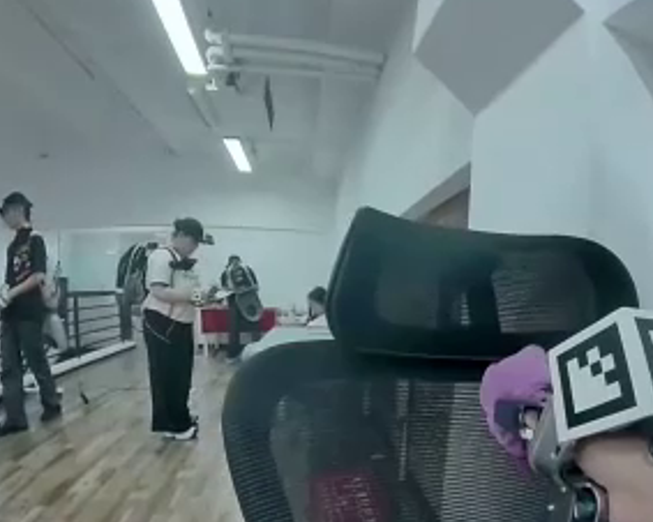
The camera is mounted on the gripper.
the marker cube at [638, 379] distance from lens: 12.8 cm
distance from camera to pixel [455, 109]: 114.0 cm
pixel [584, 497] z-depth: 15.1 cm
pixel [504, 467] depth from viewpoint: 29.7 cm
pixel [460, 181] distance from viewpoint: 115.2 cm
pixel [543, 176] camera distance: 53.2 cm
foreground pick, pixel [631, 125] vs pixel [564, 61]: pixel [631, 125]
